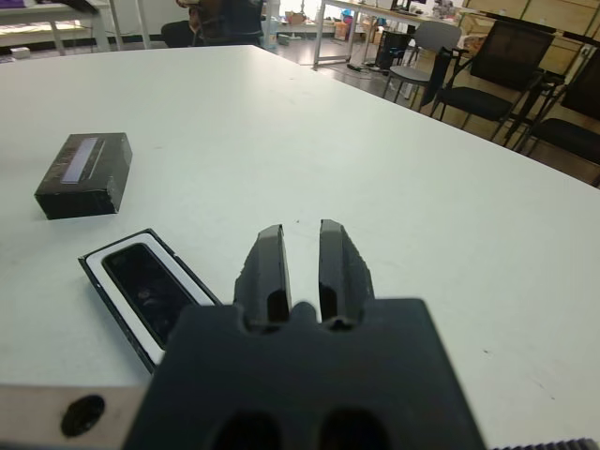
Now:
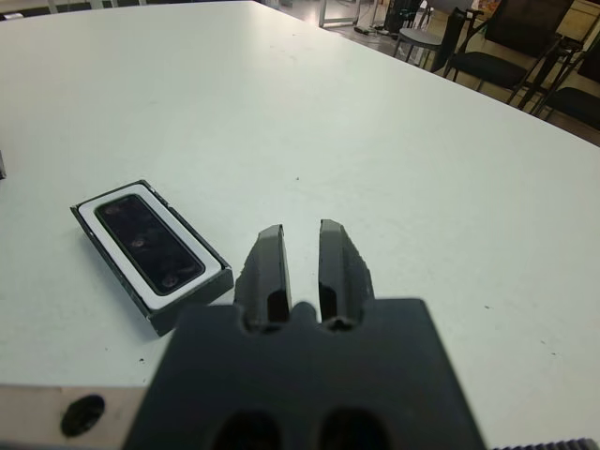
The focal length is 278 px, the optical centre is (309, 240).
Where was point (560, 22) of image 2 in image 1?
[541, 58]
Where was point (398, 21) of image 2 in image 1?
[389, 58]
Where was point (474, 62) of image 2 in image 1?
[461, 96]
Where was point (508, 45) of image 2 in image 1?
[493, 80]
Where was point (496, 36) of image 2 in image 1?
[481, 72]
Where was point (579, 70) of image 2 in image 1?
[562, 102]
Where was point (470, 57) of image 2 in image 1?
[457, 92]
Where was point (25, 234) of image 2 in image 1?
[32, 284]
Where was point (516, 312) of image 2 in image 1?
[511, 356]
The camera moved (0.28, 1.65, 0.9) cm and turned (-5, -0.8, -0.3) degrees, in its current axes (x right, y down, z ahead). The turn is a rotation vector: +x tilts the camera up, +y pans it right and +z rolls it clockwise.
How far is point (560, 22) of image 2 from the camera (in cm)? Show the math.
In image 1: (541, 58)
Lens distortion: too large to triangulate
Depth ≈ 198.3 cm
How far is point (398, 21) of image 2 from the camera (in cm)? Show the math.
In image 1: (389, 58)
Lens distortion: small
With the camera's turn undone = (389, 58) rotated by (5, 0.8, 0.3) degrees = (400, 21)
Disparity in x = 400 - 398 = 2 px, too small to triangulate
Depth ≈ 371.3 cm
